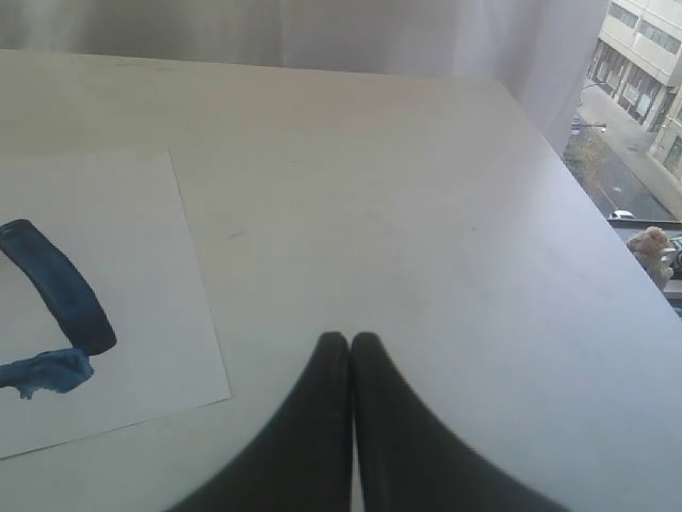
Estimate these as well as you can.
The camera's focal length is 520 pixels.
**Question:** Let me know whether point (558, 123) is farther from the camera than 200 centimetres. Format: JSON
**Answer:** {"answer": false}

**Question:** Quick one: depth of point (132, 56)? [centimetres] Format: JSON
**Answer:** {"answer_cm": 71}

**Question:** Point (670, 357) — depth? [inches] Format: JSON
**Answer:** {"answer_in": 13}

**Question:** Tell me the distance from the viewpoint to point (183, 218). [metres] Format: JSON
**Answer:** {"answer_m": 0.41}

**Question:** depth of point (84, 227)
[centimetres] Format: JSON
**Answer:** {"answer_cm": 39}

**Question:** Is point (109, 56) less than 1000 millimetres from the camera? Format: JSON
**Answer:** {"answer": true}

